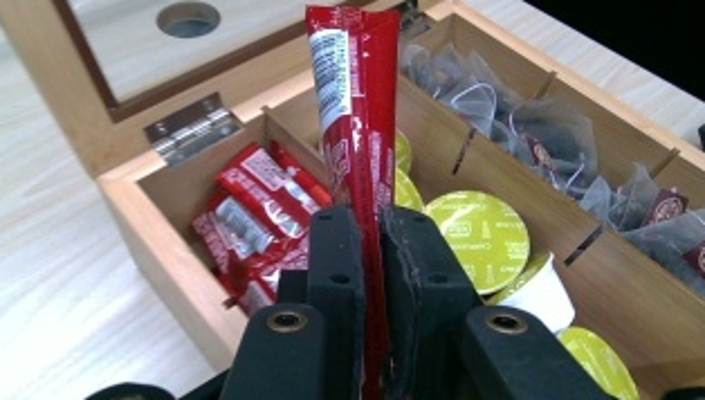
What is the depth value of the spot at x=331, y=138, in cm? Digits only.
11.5
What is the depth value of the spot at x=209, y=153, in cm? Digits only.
21.6
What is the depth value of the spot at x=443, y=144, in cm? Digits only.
25.4
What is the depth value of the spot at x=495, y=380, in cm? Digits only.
6.2
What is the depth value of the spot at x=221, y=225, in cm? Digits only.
22.7
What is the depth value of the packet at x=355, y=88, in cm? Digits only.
11.4
